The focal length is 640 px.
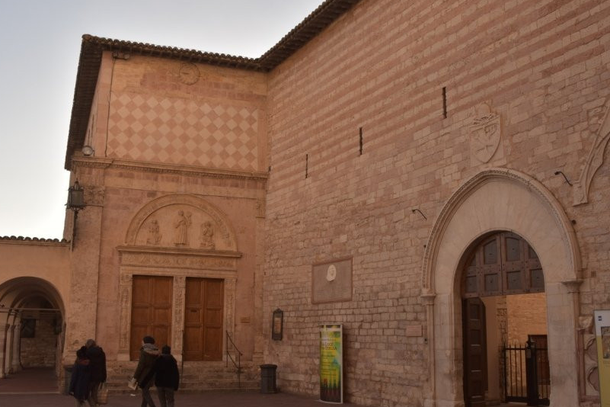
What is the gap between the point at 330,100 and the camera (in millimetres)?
15425

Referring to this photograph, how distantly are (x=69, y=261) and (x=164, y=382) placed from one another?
6957 millimetres

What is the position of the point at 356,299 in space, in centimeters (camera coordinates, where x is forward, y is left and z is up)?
(1372, -110, -204)

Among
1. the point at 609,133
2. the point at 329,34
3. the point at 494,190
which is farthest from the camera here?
the point at 329,34

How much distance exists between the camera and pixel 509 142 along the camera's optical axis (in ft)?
34.7

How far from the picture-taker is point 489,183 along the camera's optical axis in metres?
10.9

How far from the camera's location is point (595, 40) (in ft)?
30.7

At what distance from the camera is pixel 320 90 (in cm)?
1591

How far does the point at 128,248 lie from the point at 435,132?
334 inches

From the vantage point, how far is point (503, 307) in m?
15.2

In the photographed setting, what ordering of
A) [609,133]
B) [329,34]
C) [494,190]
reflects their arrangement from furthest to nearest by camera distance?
[329,34], [494,190], [609,133]

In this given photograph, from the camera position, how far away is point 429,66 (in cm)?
1248

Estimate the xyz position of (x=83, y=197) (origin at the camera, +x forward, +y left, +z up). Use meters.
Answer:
(15.81, 5.47, 0.14)

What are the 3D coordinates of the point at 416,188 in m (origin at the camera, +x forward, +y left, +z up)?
(12.41, -2.15, 0.28)

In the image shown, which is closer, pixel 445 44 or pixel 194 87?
pixel 445 44

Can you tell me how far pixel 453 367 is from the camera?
11.2 m

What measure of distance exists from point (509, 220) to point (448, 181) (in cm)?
155

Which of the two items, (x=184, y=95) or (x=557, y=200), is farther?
(x=184, y=95)

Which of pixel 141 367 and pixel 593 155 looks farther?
pixel 141 367

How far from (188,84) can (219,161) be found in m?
2.31

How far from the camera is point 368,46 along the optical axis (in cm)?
1438

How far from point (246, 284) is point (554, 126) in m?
9.77

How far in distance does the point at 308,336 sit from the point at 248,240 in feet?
11.5
